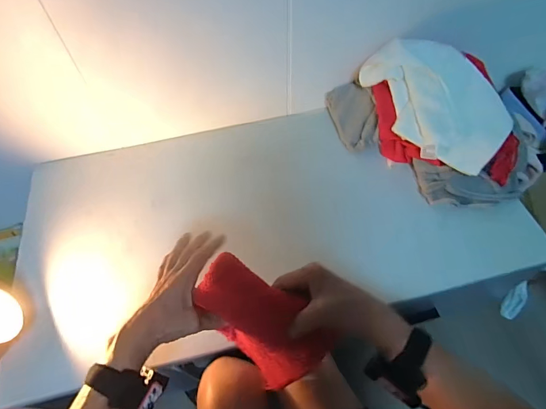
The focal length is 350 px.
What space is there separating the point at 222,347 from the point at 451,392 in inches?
13.54

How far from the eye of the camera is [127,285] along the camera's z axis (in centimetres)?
63.9

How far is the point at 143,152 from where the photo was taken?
80.8 centimetres

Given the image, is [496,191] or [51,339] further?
[496,191]

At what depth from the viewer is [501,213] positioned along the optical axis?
682 millimetres

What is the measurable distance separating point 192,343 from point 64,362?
0.226 meters

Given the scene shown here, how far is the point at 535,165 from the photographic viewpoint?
778 millimetres

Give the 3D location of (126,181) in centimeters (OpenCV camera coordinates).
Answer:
(-31.0, -4.9, 75.2)

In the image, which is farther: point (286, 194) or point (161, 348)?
point (286, 194)

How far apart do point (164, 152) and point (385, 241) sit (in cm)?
51.4

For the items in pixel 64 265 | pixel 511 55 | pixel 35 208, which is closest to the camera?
pixel 64 265

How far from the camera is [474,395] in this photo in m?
0.371

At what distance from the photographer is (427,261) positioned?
2.141 ft

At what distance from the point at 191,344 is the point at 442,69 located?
0.669 m

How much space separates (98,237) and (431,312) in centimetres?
69.0

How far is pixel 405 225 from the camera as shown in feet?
2.231

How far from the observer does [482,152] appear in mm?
660

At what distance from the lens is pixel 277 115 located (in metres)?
0.850

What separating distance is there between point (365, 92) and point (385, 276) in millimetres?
402

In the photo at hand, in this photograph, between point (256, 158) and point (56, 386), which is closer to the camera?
point (56, 386)

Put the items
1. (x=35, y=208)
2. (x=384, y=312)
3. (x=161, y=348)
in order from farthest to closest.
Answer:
(x=35, y=208)
(x=161, y=348)
(x=384, y=312)

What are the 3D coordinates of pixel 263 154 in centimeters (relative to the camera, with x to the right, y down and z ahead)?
(-2.1, -11.5, 80.7)

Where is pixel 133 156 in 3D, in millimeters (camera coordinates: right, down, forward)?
(-314, -108, 801)
